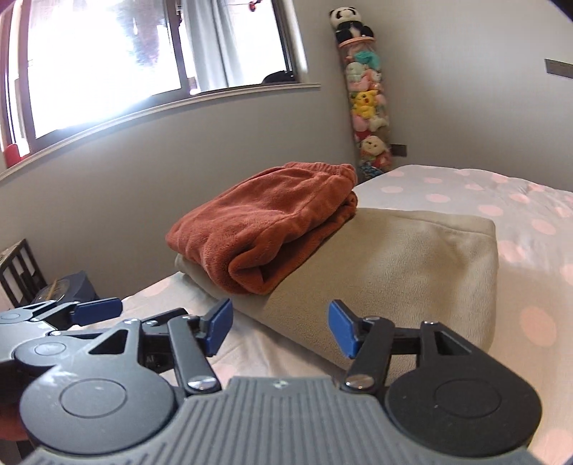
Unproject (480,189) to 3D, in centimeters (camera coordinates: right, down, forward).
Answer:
(57.5, -15.0, 61.4)

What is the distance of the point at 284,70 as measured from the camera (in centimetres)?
153.3

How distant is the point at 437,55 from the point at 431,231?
1623 mm

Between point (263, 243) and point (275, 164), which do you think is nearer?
point (263, 243)

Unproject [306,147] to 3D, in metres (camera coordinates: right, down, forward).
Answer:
(0.161, -0.582, 1.615)

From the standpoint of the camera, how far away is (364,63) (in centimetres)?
146.1

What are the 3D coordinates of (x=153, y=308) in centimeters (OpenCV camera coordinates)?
(-21.8, 11.5, 41.7)

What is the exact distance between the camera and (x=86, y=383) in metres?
0.047

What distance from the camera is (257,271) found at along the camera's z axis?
287 mm

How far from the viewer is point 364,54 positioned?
1.432 meters

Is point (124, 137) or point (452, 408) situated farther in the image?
point (124, 137)

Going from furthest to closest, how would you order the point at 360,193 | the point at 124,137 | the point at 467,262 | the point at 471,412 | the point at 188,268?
the point at 124,137 → the point at 360,193 → the point at 188,268 → the point at 467,262 → the point at 471,412

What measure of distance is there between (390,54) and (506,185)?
1.375 meters

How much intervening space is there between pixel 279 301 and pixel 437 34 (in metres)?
1.853

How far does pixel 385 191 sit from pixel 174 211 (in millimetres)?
965

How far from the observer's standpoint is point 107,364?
2.21 inches

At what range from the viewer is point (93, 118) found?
35.44 inches

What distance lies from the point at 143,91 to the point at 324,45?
4.038 feet

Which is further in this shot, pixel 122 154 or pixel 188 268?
pixel 122 154

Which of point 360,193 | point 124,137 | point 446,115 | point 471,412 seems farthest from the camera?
point 446,115

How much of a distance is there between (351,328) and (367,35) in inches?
78.64

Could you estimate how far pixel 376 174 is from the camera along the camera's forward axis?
1.769 m

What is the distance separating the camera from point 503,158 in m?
1.143
